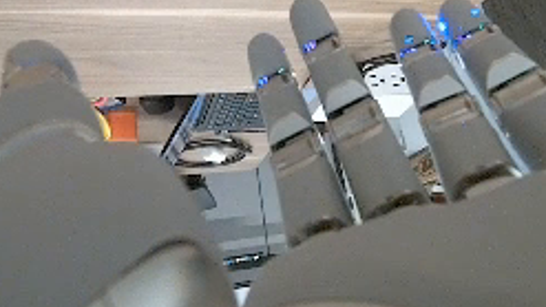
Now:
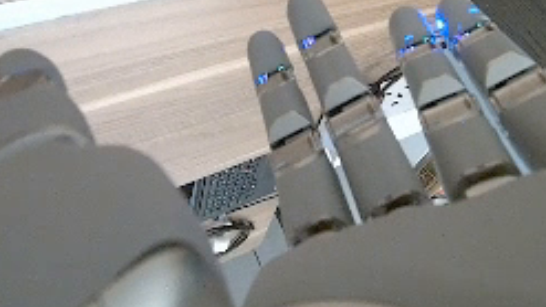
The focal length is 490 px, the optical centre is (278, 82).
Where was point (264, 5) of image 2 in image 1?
out of view
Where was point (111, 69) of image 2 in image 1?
out of view
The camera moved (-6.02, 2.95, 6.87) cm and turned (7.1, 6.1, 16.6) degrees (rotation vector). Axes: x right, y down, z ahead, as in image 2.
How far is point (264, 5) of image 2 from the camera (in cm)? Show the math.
Same point in image 1: out of view, so can't triangulate
Estimated depth ≈ 33.9 cm
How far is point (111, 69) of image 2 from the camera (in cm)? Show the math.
Same point in image 1: out of view, so can't triangulate
Estimated depth ≈ 31.6 cm
